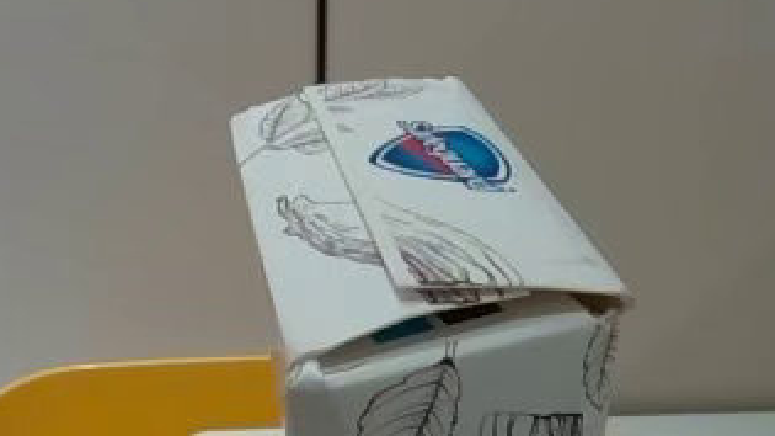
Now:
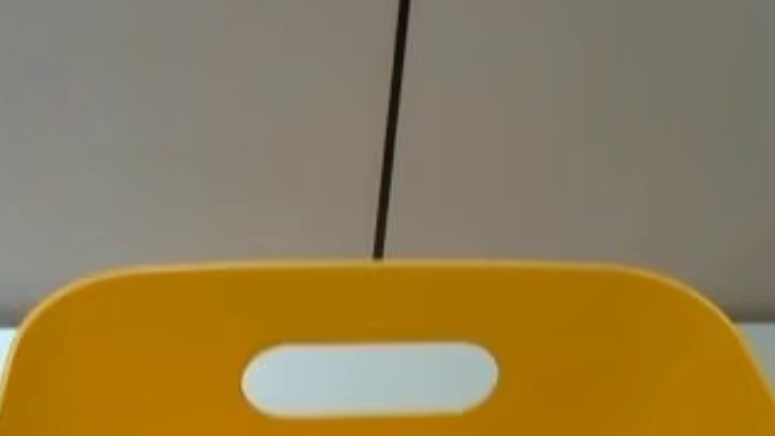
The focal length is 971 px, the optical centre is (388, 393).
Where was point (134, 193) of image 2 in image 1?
[99, 313]
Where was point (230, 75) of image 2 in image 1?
[177, 210]
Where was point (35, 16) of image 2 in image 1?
[10, 166]
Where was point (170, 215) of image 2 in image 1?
[132, 332]
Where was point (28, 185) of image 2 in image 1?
[6, 309]
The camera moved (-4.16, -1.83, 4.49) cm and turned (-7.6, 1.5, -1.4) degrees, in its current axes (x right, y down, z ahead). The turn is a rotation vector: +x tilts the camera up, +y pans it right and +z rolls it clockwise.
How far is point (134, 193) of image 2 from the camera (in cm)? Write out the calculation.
Same point in image 1: (99, 313)
Lens distortion: small
With the camera's turn undone = (99, 313) rotated by (7.6, -1.5, 1.4) degrees = (68, 172)
Parallax in x = 68 - 134 = -66 px
Pixels from centre = 68 - 388 = -320 px
Depth = (focal length * move right - pixels from centre * move ahead) / parallax = (971 * (-4.16) - (-320) * 4.49) / (-66) = (-4039.36 - (-1436.8)) / (-66) = -2602.56 / (-66) = 39.4 cm
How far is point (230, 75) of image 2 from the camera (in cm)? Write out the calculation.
Same point in image 1: (177, 210)
Lens distortion: small
With the camera's turn undone = (177, 210) rotated by (7.6, -1.5, 1.4) degrees = (149, 65)
Parallax in x = 149 - 230 = -81 px
Pixels from centre = 149 - 388 = -239 px
Depth = (focal length * move right - pixels from centre * move ahead) / parallax = (971 * (-4.16) - (-239) * 4.49) / (-81) = (-4039.36 - (-1073.11)) / (-81) = -2966.25 / (-81) = 36.6 cm
